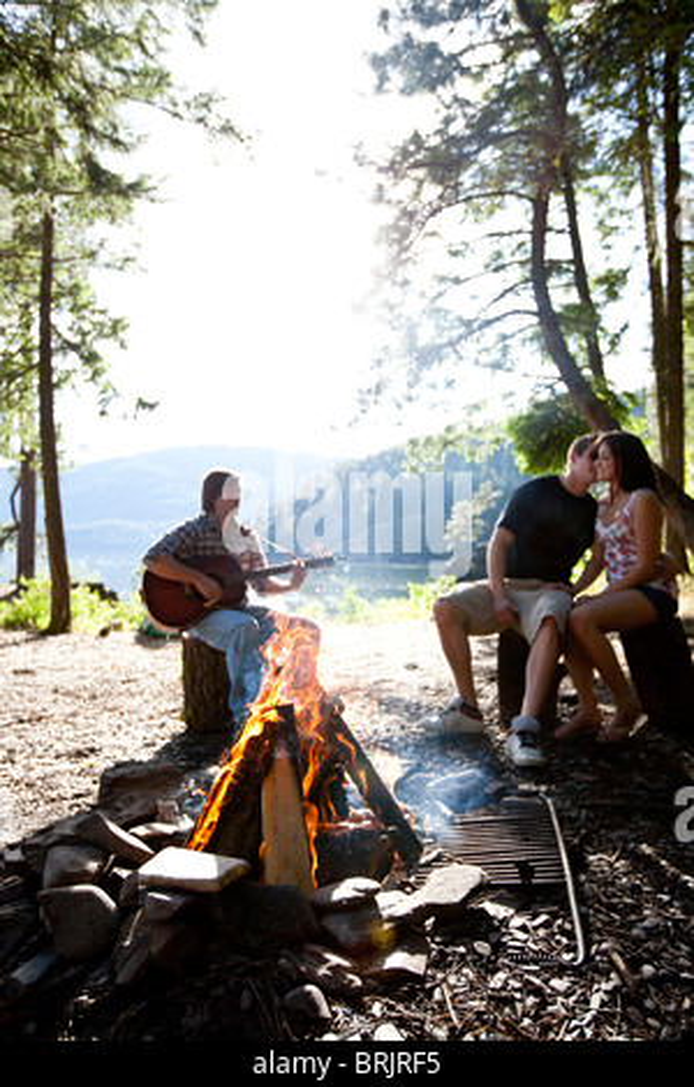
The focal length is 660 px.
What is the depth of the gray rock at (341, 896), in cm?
231.8
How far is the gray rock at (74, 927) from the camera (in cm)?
220.9
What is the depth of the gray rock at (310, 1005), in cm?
189.6
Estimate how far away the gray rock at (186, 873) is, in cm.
219.3
